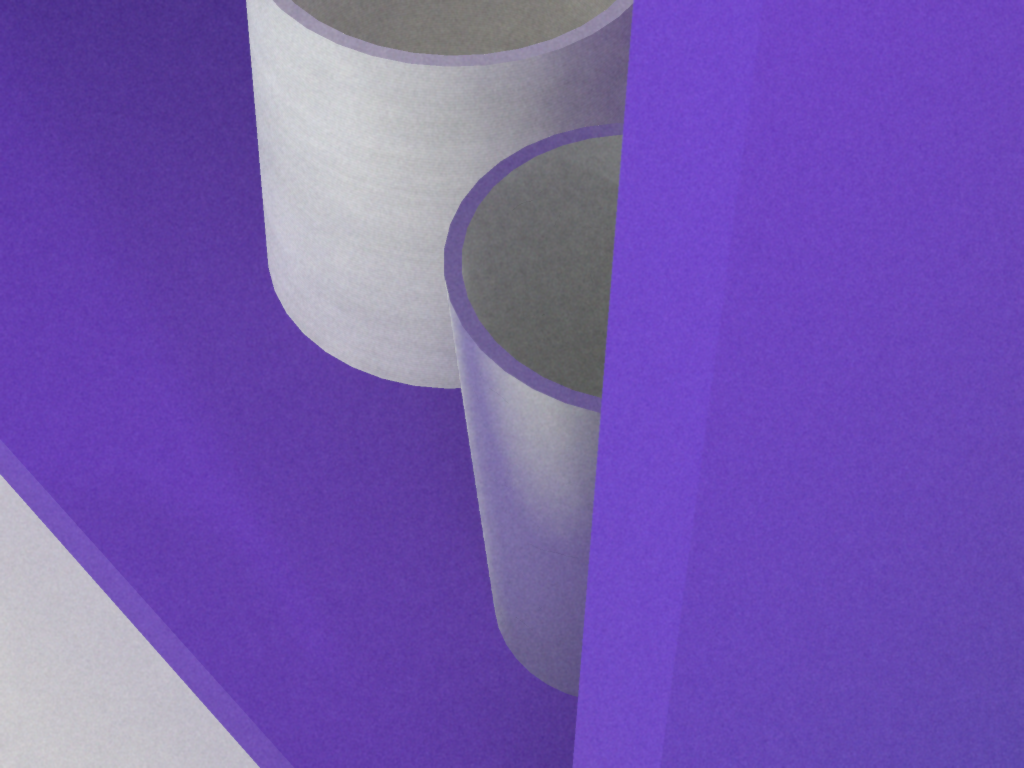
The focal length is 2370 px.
- Tell me the distance from the viewpoint to pixel 488,261. I need it in inches.
- It's roughly 16.2in from the lens.
- Compare the depth of pixel 569,718 and pixel 993,307; which is closer to the camera?
- Should be pixel 993,307.
- camera to pixel 94,357 distance pls
I need it in inches.
- About 20.0in.
- In this picture, how far from the camera is pixel 358,585? I need it in inches.
- About 18.5in.
- How far back from the lens is pixel 422,220? I need it in inches.
- Approximately 18.3in.
- Measure pixel 569,718 to pixel 358,585, straight line. I need it in inches.
- Estimated: 2.0in.
